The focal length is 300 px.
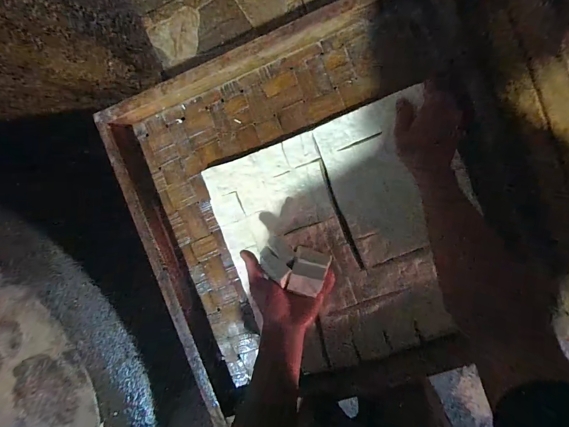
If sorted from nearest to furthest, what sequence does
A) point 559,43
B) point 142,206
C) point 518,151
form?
point 559,43 → point 518,151 → point 142,206

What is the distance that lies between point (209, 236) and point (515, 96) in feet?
1.710

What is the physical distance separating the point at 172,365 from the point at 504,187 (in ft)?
2.434

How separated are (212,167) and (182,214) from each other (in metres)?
0.110

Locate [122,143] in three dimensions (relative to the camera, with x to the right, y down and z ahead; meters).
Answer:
(-0.288, -0.125, 0.535)

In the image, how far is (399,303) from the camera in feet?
1.657

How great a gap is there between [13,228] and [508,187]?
4.668ft

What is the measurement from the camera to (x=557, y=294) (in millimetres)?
442

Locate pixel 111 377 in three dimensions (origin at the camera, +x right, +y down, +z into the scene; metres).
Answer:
(-0.358, 0.338, 0.623)

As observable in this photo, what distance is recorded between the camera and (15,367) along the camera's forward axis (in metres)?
0.881

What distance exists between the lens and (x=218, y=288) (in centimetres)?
55.6

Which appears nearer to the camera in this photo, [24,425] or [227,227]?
[227,227]

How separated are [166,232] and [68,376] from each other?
2.169 feet

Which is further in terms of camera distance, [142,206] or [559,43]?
[142,206]

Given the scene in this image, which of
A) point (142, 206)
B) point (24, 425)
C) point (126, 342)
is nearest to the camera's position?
point (142, 206)

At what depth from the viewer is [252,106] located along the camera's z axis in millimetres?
531

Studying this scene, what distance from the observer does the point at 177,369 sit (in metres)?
0.683

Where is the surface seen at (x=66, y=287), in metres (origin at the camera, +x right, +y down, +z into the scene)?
(-0.462, 0.157, 0.640)

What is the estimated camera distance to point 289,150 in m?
0.504

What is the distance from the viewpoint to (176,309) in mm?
521

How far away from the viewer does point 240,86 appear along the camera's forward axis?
53.0 cm

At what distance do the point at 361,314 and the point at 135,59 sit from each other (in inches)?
35.82

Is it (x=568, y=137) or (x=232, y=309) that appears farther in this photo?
(x=232, y=309)
